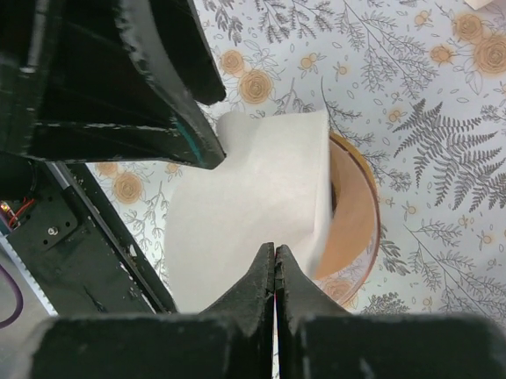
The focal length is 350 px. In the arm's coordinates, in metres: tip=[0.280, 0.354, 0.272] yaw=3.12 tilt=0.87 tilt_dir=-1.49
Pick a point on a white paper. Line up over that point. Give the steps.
White paper: at (266, 195)
Where the gripper would land: (303, 222)
Gap right in the image ≈ -0.007 m
Gap up in the image ≈ 0.026 m
Image right, in the arm's axes = (cos(yaw), sin(yaw)) = (cos(3.12), sin(3.12)) = (-1.000, 0.022)
Image up, in the arm's axes = (-sin(yaw), cos(yaw)) = (-0.022, -1.000)
Move = gap right × image right + gap up × image up = -0.007 × (-1.000, 0.022) + 0.026 × (-0.022, -1.000) = (0.006, -0.026) m
New position = tip + move = (0.280, 0.354) + (0.006, -0.026) = (0.286, 0.328) m
Distance to move = √(0.006² + (-0.026)²) = 0.027 m
Lined up before the move (within 0.02 m)? 0.027 ≥ 0.02, so no
